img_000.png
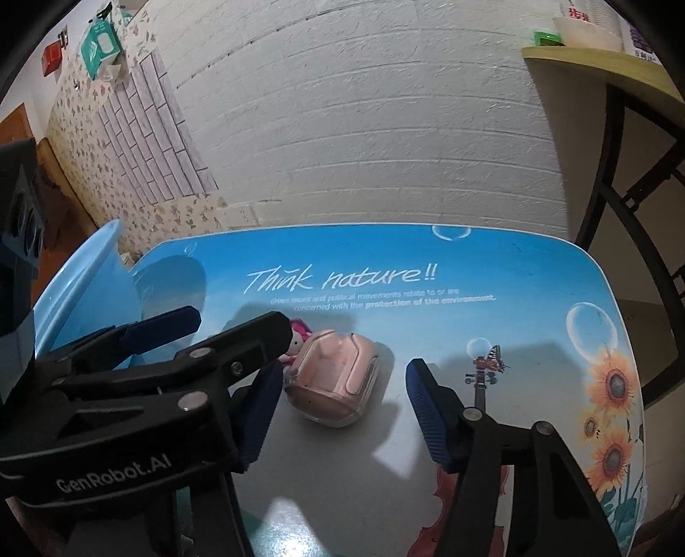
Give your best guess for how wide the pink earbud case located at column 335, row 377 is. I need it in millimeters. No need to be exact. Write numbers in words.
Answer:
forty millimetres
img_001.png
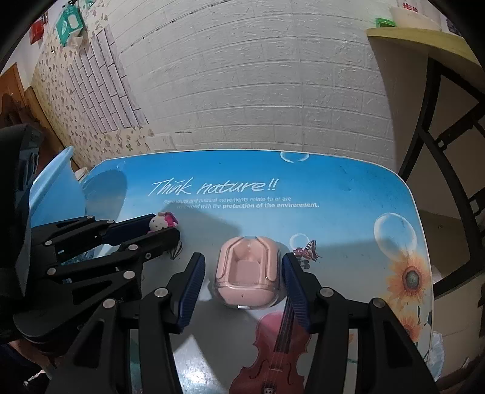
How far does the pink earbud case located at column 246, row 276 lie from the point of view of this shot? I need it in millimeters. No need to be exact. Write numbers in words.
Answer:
one hundred two millimetres
